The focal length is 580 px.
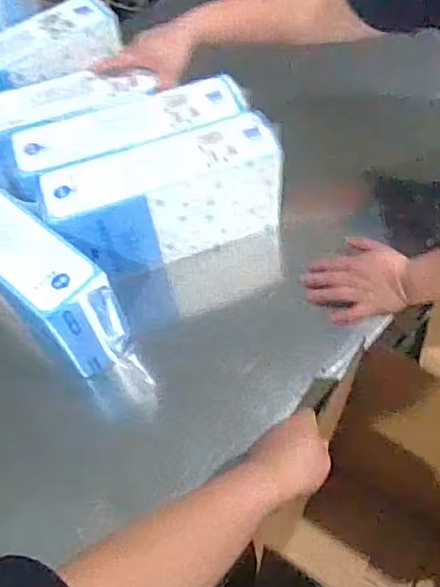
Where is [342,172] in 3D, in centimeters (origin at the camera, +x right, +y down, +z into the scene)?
(22.6, -22.2, 105.4)

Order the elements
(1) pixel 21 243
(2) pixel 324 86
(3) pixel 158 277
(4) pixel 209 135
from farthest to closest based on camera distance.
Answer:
1. (2) pixel 324 86
2. (3) pixel 158 277
3. (4) pixel 209 135
4. (1) pixel 21 243

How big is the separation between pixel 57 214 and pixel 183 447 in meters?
0.33

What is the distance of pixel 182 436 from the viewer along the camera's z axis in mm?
746

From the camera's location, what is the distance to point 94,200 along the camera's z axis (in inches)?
28.85

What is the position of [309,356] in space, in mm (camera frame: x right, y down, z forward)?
(118, 83, 750)

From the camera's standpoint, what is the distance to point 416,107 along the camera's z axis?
956 mm

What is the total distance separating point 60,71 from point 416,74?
566mm

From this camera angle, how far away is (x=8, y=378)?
837 mm

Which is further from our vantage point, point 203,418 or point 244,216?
point 244,216

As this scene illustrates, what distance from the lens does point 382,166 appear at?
40.03 inches

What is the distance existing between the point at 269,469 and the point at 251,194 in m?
0.40

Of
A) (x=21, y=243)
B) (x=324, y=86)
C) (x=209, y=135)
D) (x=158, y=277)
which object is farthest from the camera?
(x=324, y=86)

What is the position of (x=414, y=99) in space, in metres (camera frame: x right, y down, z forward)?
(0.325, -0.324, 0.953)

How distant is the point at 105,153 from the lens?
2.537 feet

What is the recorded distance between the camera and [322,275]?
2.618ft

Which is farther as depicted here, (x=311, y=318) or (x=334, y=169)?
(x=334, y=169)

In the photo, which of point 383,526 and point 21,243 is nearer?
point 21,243

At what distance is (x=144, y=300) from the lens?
0.89 meters

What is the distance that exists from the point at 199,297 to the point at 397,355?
1.049 ft

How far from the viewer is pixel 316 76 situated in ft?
3.32

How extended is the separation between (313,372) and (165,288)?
27.3 cm

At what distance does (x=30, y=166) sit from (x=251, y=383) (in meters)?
0.40
